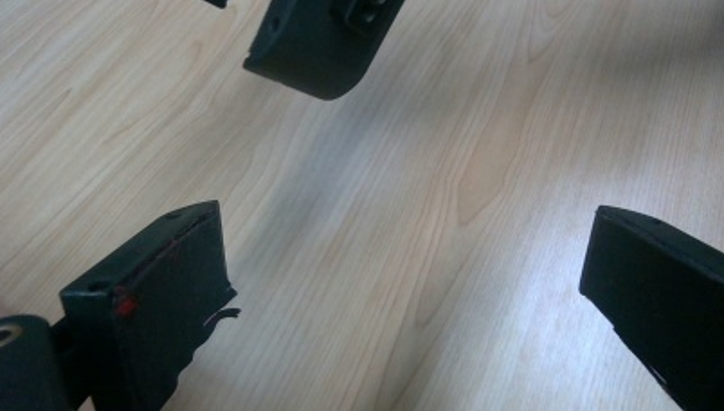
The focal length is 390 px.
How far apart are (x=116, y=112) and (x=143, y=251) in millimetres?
251

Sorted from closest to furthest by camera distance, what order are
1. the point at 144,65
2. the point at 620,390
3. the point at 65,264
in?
1. the point at 620,390
2. the point at 65,264
3. the point at 144,65

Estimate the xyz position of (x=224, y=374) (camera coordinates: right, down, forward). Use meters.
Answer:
(-0.065, 0.080, 0.185)

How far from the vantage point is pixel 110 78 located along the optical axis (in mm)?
279

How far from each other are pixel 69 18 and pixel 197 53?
0.405 ft

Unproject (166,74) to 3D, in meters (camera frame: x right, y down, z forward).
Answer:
(-0.137, -0.092, 0.276)

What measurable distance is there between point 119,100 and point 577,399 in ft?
1.053

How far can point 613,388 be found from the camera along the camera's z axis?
6.69 inches

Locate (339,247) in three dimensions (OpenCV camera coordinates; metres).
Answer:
(-0.012, 0.023, 0.209)

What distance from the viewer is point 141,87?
27.3 centimetres

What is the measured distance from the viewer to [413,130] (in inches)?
9.41

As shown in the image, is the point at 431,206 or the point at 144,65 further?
the point at 144,65

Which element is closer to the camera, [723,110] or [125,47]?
[723,110]

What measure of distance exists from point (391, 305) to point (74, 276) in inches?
6.79

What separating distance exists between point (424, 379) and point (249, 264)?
0.345 ft

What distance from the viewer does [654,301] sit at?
0.237 feet

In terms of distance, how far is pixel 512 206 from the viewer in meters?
0.212

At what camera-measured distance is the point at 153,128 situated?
0.255m

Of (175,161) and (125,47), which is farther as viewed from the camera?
(125,47)

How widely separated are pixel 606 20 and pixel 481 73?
0.101m

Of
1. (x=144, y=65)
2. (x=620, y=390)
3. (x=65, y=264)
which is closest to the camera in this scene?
(x=620, y=390)

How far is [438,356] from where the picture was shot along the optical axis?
0.595ft

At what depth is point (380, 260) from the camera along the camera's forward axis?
0.204m
